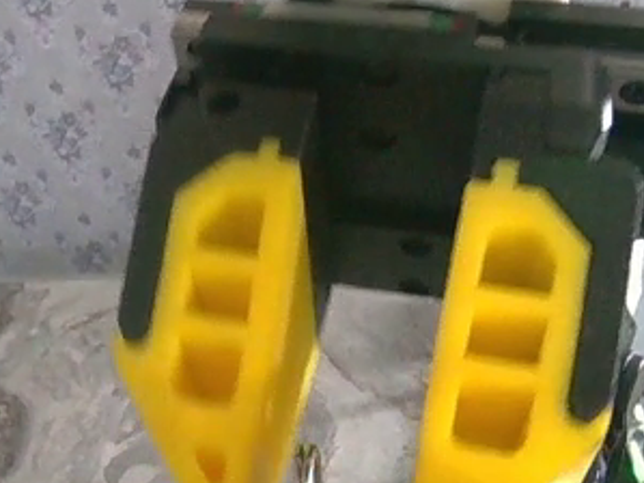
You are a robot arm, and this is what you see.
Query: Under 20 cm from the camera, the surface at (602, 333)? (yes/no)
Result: Yes.
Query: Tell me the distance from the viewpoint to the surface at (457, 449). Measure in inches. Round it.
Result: 5 in.
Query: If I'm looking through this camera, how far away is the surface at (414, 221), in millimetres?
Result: 171 mm.
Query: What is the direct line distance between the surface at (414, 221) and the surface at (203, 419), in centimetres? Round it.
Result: 7 cm.
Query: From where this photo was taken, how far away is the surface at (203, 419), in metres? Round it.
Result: 0.13 m.
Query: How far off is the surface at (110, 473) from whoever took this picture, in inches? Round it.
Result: 21 in.
